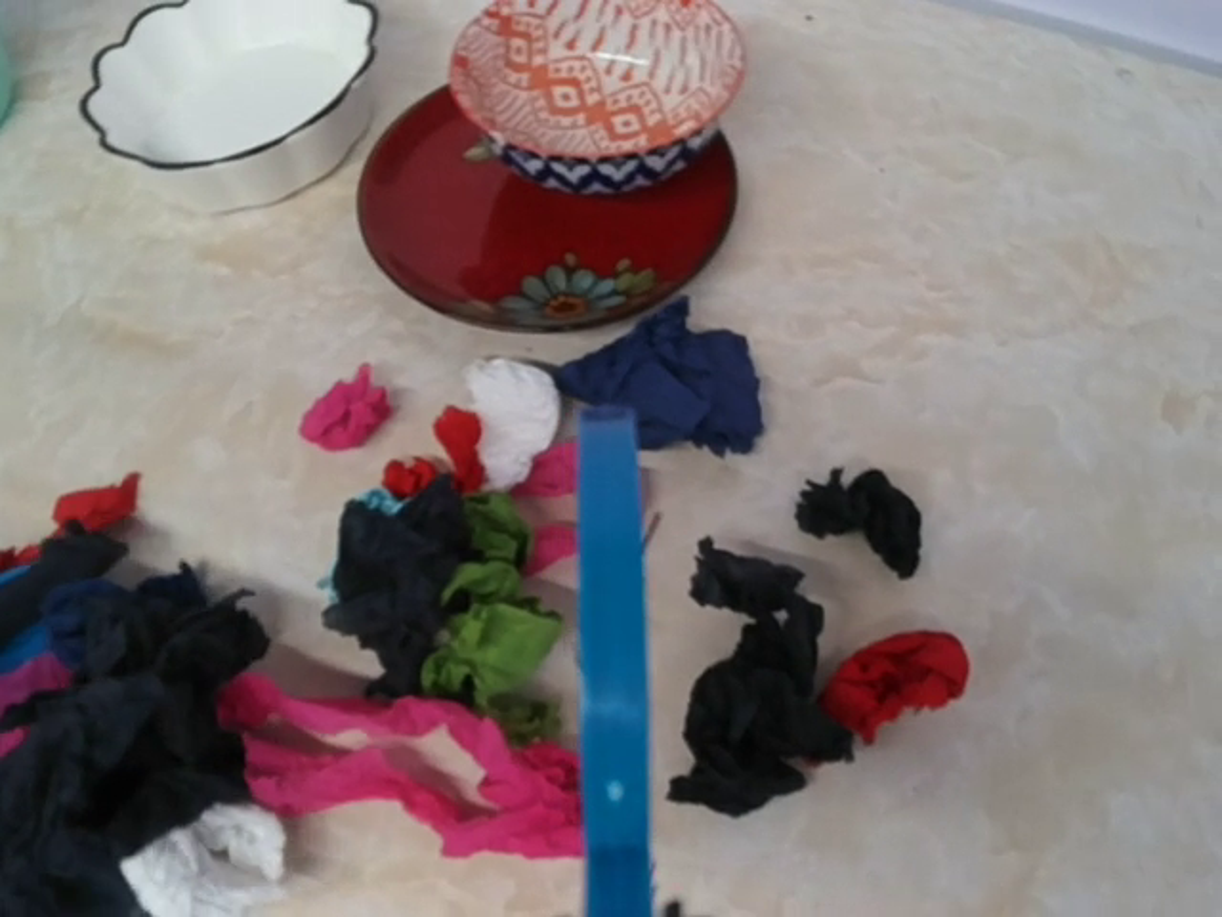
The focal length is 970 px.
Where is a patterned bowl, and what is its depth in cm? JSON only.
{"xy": [596, 96], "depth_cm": 42.0}
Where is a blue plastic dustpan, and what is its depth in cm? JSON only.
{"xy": [617, 858], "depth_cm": 10.6}
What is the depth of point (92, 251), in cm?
41.3
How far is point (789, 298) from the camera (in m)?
0.389
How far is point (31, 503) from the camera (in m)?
0.350
